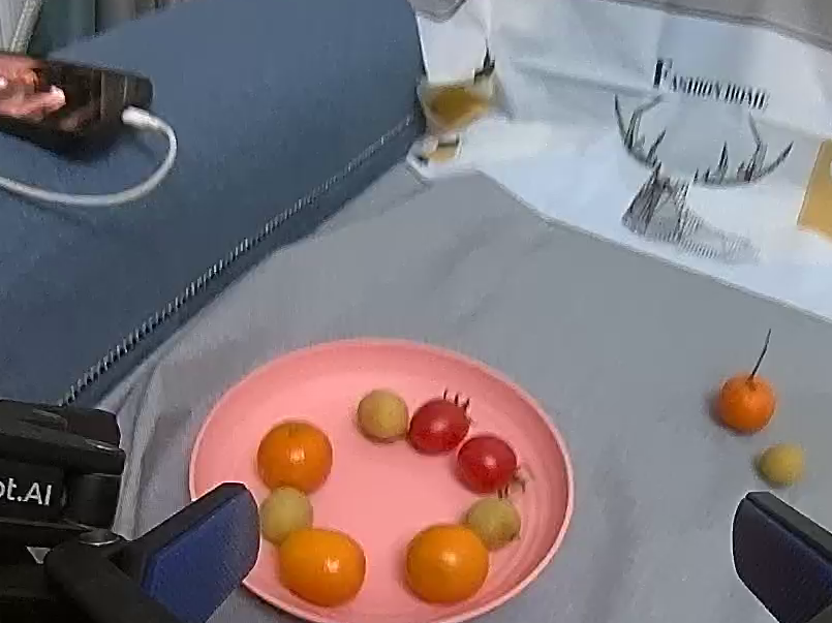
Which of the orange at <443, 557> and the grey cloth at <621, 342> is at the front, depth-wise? The orange, it seems.
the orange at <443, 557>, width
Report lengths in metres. About 0.039 metres.
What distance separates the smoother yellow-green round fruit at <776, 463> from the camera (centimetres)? The smoother yellow-green round fruit at <776, 463> sits about 44.9 centimetres away.
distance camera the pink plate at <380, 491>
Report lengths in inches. Looks like 16.1 inches.
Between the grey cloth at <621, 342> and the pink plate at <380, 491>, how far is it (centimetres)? Looks like 22.0 centimetres.
